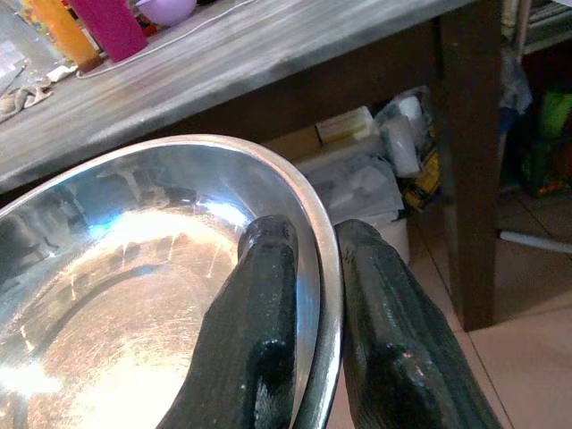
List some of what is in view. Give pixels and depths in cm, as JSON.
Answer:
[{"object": "grey table", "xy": [268, 62], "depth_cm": 33.2}, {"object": "pink cup", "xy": [107, 25], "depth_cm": 64.1}, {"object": "steel bowl", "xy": [134, 286], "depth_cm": 15.7}]

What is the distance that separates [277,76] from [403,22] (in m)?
0.121

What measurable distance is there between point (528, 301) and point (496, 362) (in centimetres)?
16.1

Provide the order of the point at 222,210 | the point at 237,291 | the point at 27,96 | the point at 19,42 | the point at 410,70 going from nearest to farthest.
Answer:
the point at 237,291 → the point at 222,210 → the point at 410,70 → the point at 27,96 → the point at 19,42

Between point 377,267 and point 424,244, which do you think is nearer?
point 377,267

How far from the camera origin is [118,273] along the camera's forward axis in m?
0.167

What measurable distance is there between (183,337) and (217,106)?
0.921 ft

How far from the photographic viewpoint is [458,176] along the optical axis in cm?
46.4

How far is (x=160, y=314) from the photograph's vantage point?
141 millimetres

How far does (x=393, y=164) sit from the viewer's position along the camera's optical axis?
871 millimetres

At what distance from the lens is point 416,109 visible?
85.3cm

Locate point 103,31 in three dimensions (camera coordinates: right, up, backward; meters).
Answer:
(-0.333, 0.324, -0.646)

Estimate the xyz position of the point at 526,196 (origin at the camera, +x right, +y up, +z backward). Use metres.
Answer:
(0.629, 0.039, -0.942)

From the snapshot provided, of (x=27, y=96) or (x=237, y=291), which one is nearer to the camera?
(x=237, y=291)

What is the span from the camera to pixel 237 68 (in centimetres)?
35.2

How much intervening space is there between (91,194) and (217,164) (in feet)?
0.253

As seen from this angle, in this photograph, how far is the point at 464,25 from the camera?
328mm

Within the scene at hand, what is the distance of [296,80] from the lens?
13.87 inches
